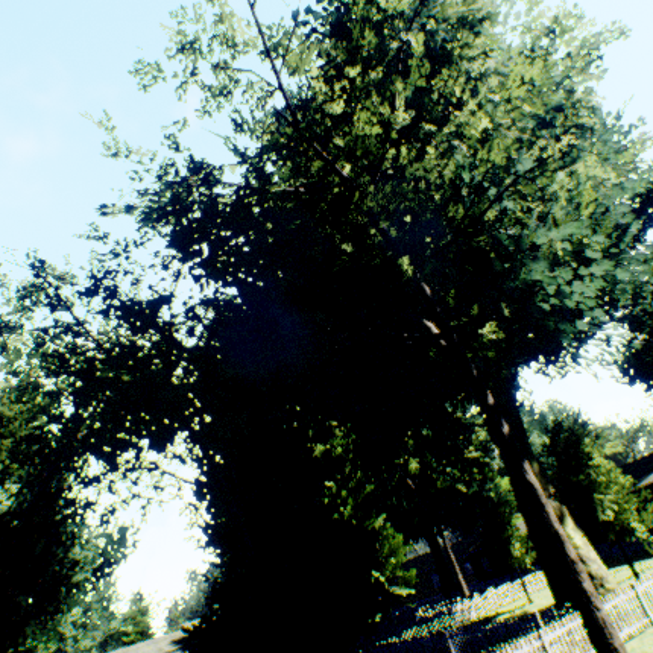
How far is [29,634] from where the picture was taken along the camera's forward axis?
148 ft

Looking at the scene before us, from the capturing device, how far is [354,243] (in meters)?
15.7

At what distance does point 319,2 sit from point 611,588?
94.2 ft

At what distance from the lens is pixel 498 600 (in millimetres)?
42215

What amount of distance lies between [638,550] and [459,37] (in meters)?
44.7

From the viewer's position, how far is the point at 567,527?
25296 mm

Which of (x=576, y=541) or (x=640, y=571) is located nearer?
(x=576, y=541)

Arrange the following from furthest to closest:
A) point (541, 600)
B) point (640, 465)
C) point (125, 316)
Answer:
1. point (640, 465)
2. point (541, 600)
3. point (125, 316)

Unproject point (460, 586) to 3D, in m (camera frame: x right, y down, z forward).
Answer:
(13.90, 26.06, 51.60)

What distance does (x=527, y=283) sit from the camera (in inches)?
707

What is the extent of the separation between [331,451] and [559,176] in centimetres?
4175

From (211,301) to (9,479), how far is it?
44011mm

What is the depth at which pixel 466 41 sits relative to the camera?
1196cm

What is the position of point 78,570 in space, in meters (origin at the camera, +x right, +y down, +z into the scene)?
(-20.84, 20.20, 44.64)

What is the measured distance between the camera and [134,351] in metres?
17.4

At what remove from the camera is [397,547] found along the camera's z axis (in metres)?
51.6

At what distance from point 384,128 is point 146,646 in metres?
59.7

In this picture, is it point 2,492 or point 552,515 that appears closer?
point 552,515

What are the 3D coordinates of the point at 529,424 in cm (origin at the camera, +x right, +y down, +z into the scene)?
(3026, 1397, 7213)

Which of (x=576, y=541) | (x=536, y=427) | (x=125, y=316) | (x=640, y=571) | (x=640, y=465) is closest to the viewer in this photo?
(x=125, y=316)

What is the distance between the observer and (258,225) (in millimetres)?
16182

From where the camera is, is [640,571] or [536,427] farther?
[536,427]

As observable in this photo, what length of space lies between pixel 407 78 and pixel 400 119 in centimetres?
762
